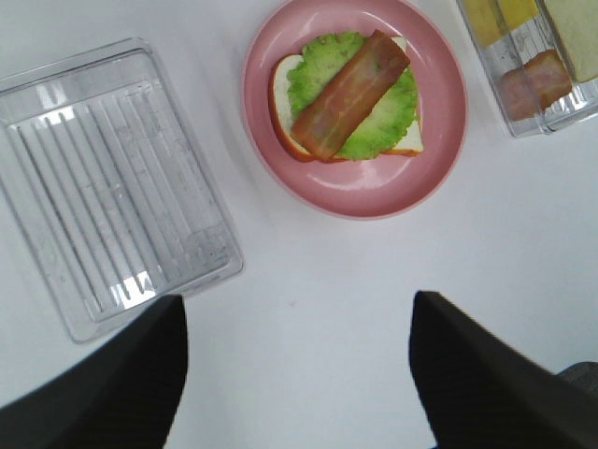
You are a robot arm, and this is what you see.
### How far into the scene is pixel (460, 354), counting from the camera?
91 millimetres

### From the camera, how far is pixel (301, 350)?
403 millimetres

### I want to know how far pixel (334, 126) is from pixel (361, 208).
77 millimetres

### Work out how far pixel (24, 366) is from the camera's viewpoint.
355 millimetres

### how far pixel (301, 350) from pixel (289, 407)
48 millimetres

### Under 1000 millimetres from the camera, pixel (289, 407)? (yes/no)
yes

### How far is pixel (149, 75) from pixel (460, 354)?
368 millimetres

